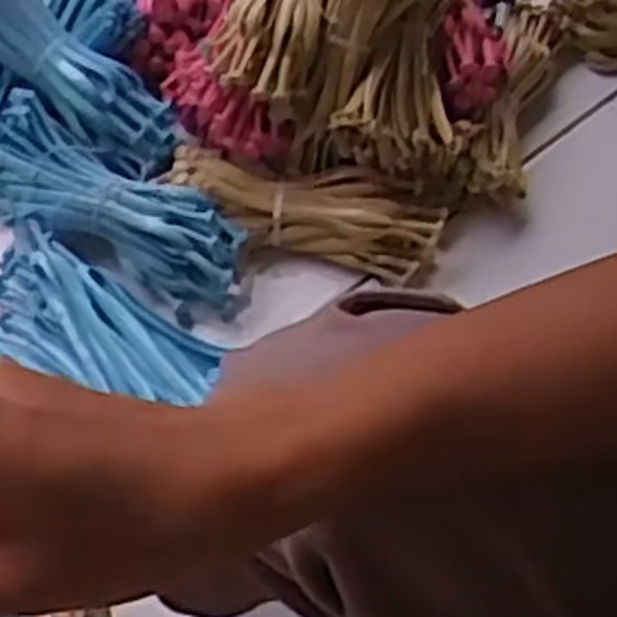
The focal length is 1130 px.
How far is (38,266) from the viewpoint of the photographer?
2.758 ft

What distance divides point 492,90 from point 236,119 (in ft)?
0.647

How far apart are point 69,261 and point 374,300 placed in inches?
18.20

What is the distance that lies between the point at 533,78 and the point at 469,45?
0.259 feet

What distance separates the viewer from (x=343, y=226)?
848 millimetres

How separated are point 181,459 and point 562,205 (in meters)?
0.672

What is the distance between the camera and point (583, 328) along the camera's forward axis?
363mm

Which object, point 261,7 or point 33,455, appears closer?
point 33,455

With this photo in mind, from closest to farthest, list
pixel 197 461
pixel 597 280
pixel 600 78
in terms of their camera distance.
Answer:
pixel 197 461
pixel 597 280
pixel 600 78

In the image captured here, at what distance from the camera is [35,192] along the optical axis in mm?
851

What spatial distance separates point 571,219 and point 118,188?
14.20 inches

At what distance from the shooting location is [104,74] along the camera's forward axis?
861mm

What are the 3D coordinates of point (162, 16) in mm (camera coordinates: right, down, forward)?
(-116, -233, 902)

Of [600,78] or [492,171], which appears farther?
[600,78]

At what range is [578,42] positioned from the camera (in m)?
0.933

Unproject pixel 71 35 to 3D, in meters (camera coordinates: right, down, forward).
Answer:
(-0.183, -0.212, 0.881)

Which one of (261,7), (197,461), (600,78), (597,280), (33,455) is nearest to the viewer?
(33,455)

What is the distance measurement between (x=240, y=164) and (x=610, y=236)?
308mm

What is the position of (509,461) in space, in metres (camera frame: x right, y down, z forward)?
(0.065, 0.050, 0.365)

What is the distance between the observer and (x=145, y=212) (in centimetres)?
82.5

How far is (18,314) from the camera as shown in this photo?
844 mm

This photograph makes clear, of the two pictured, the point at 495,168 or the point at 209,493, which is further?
the point at 495,168

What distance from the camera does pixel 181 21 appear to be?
90.7 cm
